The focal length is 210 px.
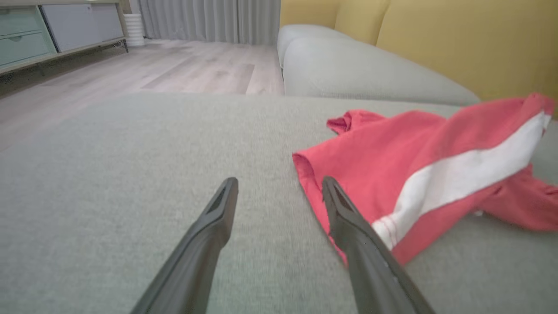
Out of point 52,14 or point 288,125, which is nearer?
point 288,125

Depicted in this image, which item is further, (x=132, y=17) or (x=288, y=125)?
(x=132, y=17)

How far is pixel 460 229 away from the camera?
0.539 ft

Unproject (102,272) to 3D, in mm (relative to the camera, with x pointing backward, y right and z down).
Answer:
(-129, -112, 66)

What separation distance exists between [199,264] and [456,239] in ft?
0.609

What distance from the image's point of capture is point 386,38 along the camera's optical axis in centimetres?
128.4

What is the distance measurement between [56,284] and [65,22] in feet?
7.696

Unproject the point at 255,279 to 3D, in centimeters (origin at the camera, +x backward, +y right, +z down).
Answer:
(-13.2, -1.5, 7.0)

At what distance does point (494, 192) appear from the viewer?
15.8cm

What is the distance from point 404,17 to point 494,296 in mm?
1435

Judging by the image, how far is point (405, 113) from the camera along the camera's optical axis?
20.9 cm

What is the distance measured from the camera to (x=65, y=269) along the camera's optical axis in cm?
12.9

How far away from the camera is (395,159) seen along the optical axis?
17.8 centimetres

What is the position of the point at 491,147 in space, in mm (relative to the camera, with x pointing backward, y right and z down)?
(-176, 183, -18)

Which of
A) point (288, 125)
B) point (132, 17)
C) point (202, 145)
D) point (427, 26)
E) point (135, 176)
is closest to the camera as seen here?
point (135, 176)

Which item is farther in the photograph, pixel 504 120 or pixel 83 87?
pixel 83 87

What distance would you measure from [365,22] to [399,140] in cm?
178.4

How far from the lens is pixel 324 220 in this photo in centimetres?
16.2

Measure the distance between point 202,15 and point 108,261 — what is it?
12.284 feet

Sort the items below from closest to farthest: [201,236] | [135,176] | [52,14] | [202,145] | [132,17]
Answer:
[201,236]
[135,176]
[202,145]
[52,14]
[132,17]

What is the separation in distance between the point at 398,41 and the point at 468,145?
50.86 inches

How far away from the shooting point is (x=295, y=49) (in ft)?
3.760

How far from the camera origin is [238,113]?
0.305m
